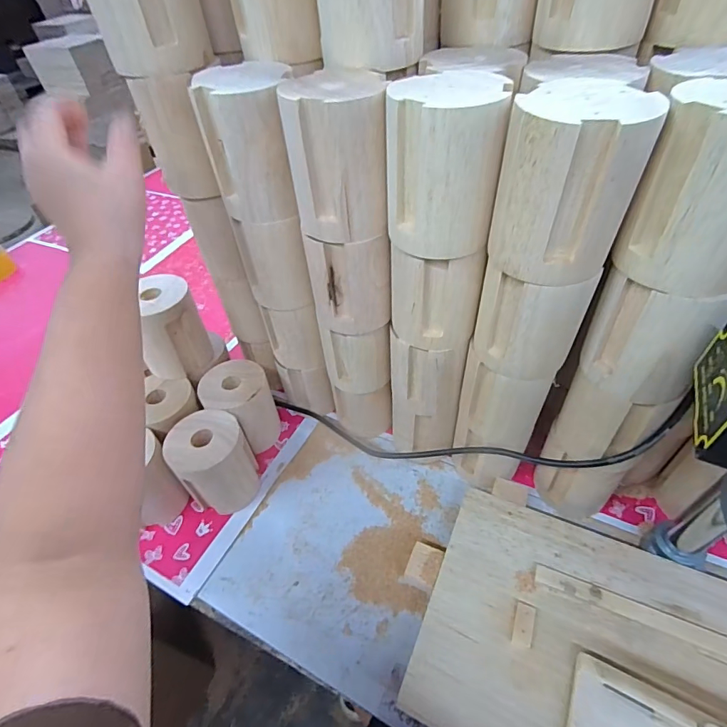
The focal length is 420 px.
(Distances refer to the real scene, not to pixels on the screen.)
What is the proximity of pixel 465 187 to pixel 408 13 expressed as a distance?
14.5cm

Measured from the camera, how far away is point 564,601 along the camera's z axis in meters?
0.377

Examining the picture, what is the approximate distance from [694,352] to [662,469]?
0.854 ft

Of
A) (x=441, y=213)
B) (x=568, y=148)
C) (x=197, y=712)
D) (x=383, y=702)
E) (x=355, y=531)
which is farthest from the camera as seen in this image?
(x=197, y=712)

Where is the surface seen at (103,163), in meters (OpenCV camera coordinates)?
(-0.171, -0.132, 0.277)

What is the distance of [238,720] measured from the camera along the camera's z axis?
0.916 m

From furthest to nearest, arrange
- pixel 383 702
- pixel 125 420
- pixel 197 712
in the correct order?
pixel 197 712
pixel 383 702
pixel 125 420

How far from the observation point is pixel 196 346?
19.76 inches

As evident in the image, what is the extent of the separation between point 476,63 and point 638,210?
0.525 ft

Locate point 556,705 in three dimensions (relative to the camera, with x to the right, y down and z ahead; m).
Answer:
(0.155, 0.275, 0.334)

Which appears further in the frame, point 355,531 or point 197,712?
point 197,712

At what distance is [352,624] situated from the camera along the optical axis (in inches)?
16.09

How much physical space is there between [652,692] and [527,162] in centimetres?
40.2

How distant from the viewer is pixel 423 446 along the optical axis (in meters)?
0.511

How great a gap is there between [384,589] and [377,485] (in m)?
0.117

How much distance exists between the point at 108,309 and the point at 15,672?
18.4cm

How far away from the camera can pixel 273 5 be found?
1.033ft

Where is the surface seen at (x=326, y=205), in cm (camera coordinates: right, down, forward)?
(-2.8, -12.0, 31.8)

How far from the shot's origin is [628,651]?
14.15 inches

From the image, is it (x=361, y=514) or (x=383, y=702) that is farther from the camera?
(x=361, y=514)

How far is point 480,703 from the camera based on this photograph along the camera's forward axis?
1.110 feet

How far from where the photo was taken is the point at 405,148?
27.3cm
